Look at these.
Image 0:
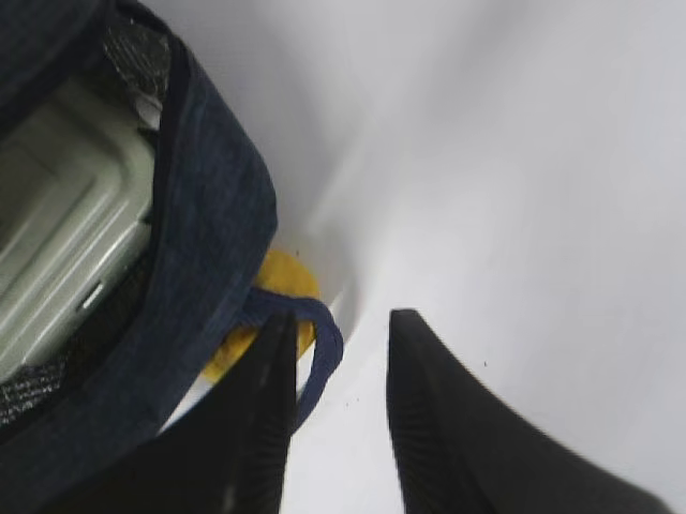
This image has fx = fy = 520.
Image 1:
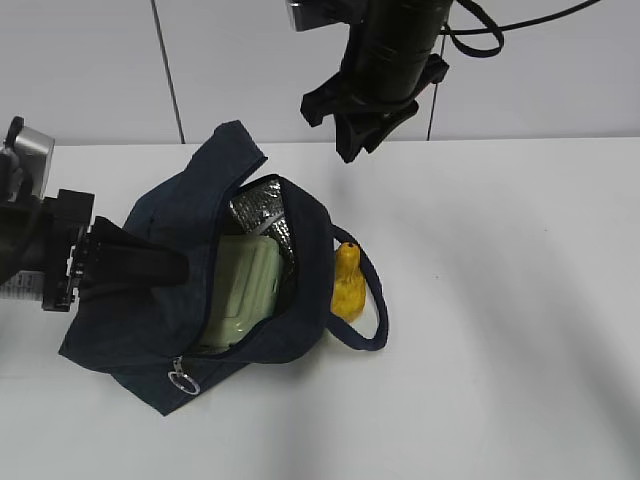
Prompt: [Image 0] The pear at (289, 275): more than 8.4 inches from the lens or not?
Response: Yep.

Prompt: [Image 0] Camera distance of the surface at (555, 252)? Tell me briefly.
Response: Relative to the camera, the surface at (555, 252) sits at a depth of 11.5 inches.

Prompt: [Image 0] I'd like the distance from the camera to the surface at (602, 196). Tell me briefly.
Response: The depth of the surface at (602, 196) is 11.4 inches.

